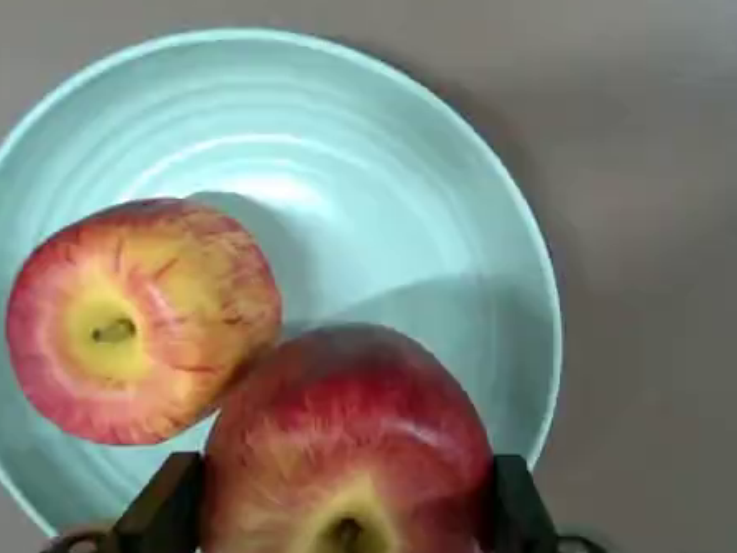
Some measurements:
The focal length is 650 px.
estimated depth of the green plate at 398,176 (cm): 20.7
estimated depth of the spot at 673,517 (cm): 23.4
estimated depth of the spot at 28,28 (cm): 21.8
